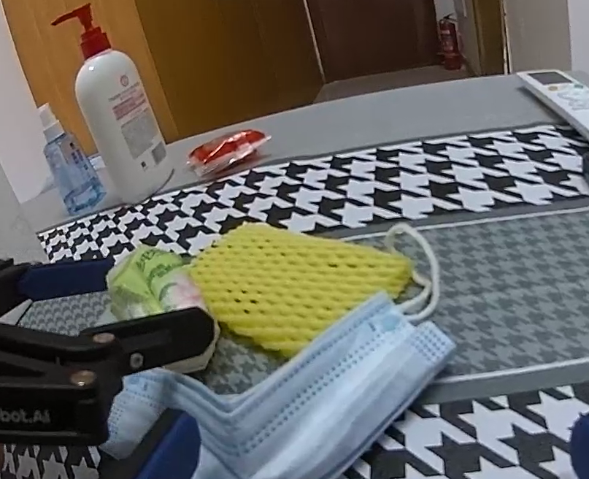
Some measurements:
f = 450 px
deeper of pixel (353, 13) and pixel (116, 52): Pixel (353, 13)
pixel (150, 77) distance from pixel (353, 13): 259.4 centimetres
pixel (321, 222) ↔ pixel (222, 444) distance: 17.6 centimetres
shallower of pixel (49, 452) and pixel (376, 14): Pixel (49, 452)
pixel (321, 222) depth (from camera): 27.5 centimetres
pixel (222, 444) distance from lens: 11.7 centimetres
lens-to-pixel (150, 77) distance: 141.7 centimetres
